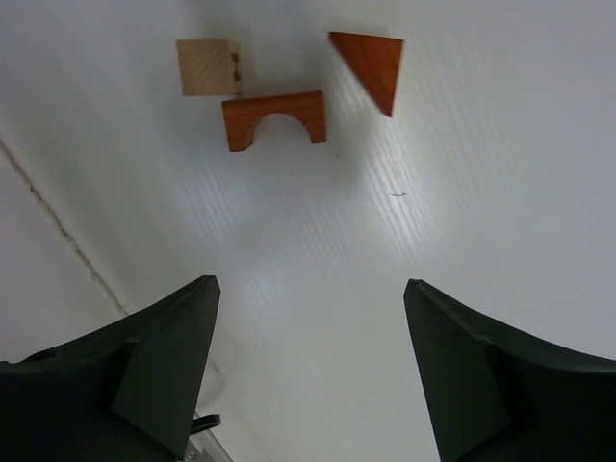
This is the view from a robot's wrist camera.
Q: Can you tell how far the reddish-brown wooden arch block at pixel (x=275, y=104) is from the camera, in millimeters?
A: Measured from the camera, the reddish-brown wooden arch block at pixel (x=275, y=104) is 218 millimeters away.
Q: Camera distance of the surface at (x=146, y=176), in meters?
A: From where the picture was taken, the surface at (x=146, y=176) is about 0.263 meters away.
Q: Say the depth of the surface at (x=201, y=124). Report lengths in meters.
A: The estimated depth of the surface at (x=201, y=124) from the camera is 0.250 meters.
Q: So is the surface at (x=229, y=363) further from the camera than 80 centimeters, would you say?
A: no
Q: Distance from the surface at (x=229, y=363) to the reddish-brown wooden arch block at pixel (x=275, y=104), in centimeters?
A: The distance of the reddish-brown wooden arch block at pixel (x=275, y=104) from the surface at (x=229, y=363) is about 21.7 centimeters.
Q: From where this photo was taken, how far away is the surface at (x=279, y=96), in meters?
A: From the viewpoint of this photo, the surface at (x=279, y=96) is 0.217 meters away.
